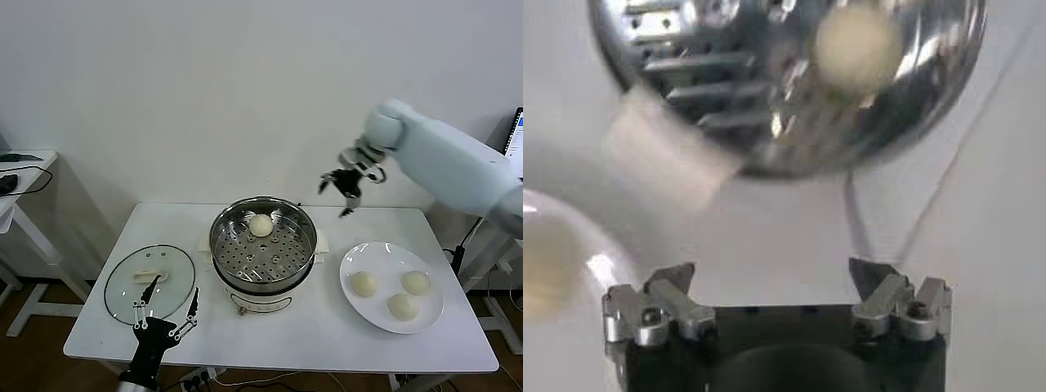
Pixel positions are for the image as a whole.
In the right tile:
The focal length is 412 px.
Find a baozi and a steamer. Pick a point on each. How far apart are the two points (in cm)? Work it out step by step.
Baozi: pixel (858, 38), depth ≈ 31.4 cm
Steamer: pixel (736, 73), depth ≈ 32.4 cm
Difference in the image plane ≈ 9.6 cm
Depth difference = 32.4 - 31.4 = 1.0 cm
Distance = √(difference in the image plane² + depth difference²) = √(9.6² + 1.0²) = 9.7 cm
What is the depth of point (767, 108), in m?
0.33
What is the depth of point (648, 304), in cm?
16.0
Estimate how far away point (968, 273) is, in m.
0.56
